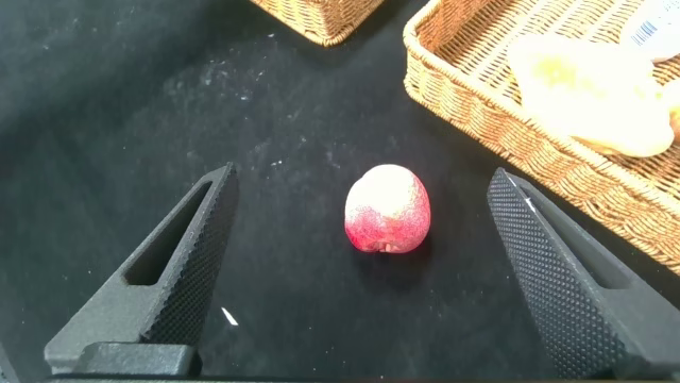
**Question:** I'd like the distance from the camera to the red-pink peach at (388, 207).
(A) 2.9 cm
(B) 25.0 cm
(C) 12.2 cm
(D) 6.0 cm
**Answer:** B

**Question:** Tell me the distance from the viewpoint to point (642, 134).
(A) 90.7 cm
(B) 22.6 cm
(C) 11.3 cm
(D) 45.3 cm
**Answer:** B

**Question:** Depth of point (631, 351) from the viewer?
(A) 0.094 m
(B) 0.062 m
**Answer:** B

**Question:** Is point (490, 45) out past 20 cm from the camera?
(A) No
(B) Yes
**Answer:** B

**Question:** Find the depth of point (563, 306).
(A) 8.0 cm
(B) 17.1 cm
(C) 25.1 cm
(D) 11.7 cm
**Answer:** A

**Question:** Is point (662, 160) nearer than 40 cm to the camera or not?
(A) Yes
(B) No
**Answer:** A

